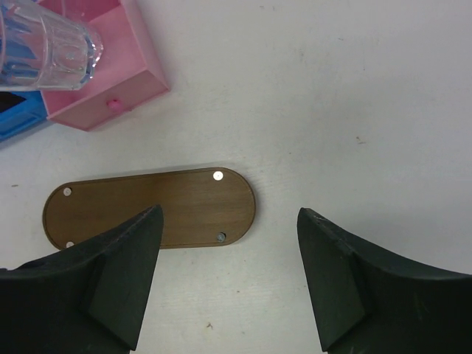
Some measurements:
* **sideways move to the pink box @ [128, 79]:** Left by 5.0 inches.
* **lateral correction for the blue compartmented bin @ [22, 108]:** Left.
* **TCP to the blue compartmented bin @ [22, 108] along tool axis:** 9.8 inches.
